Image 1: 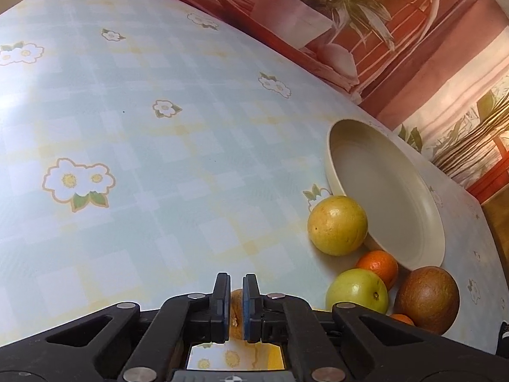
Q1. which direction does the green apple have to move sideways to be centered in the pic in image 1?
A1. Left

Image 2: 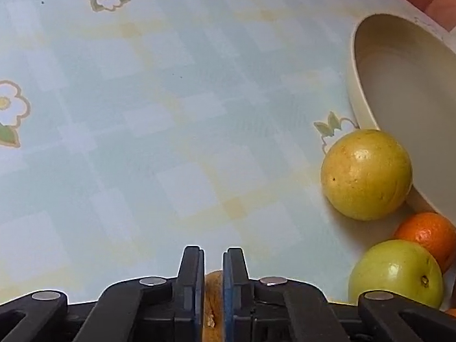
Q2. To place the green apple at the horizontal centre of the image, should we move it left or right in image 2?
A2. Left

